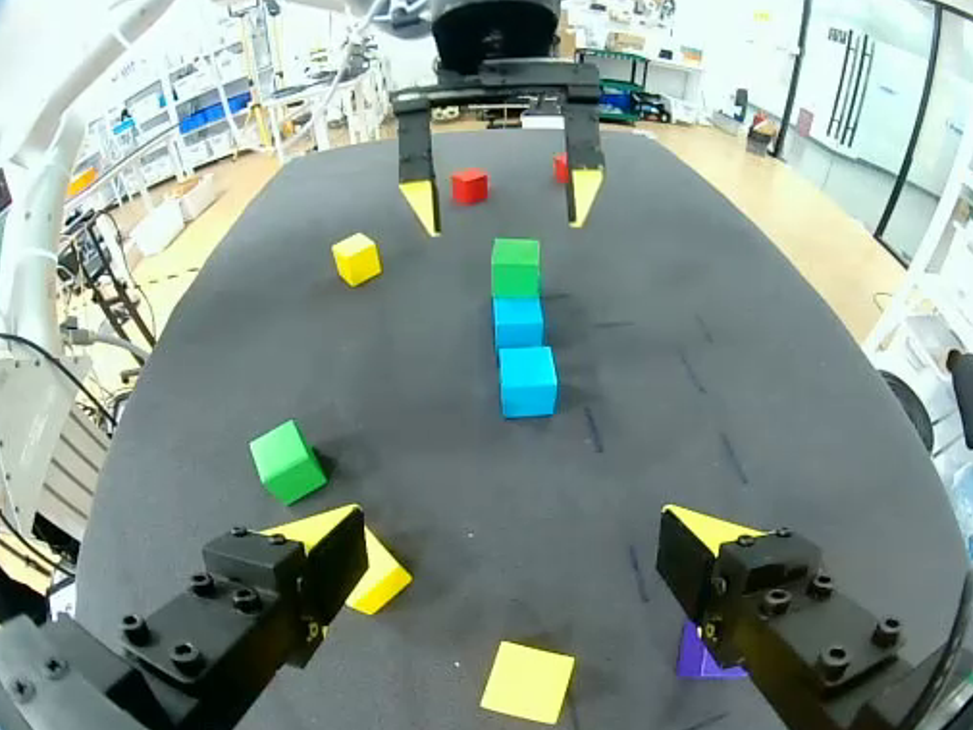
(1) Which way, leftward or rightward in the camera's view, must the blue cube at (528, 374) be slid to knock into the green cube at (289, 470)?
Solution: leftward
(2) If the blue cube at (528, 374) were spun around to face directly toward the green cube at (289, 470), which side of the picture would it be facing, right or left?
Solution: left
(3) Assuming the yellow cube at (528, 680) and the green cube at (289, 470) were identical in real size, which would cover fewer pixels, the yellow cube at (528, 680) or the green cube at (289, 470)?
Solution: the green cube
